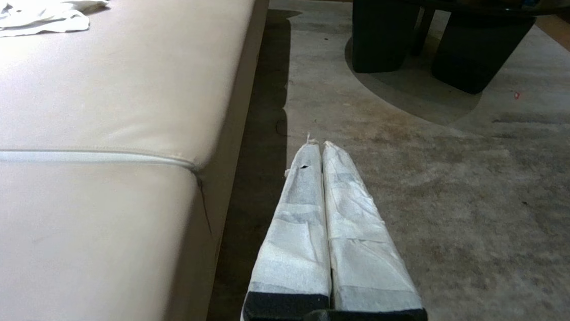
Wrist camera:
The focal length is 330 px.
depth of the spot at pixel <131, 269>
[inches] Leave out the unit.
12.4
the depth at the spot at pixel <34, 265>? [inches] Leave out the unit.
12.3
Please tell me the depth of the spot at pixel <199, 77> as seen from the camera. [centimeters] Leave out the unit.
58.9
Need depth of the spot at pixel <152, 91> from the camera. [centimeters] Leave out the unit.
54.5
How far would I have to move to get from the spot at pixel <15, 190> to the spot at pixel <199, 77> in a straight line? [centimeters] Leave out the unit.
32.0
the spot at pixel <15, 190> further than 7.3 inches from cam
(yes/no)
yes
